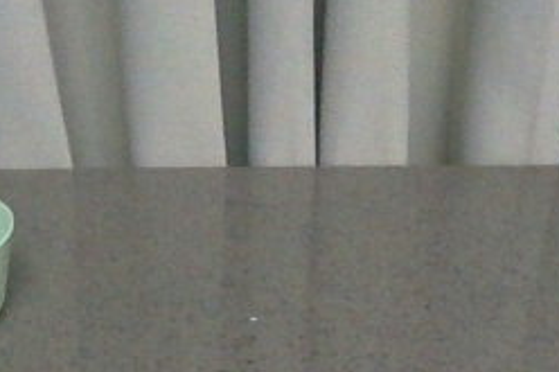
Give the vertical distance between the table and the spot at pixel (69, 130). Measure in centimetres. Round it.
About 2 cm.
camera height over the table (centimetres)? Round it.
About 22 cm.
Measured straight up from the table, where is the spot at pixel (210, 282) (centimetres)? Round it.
About 0 cm.
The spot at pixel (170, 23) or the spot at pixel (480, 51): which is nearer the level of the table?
The spot at pixel (480, 51).
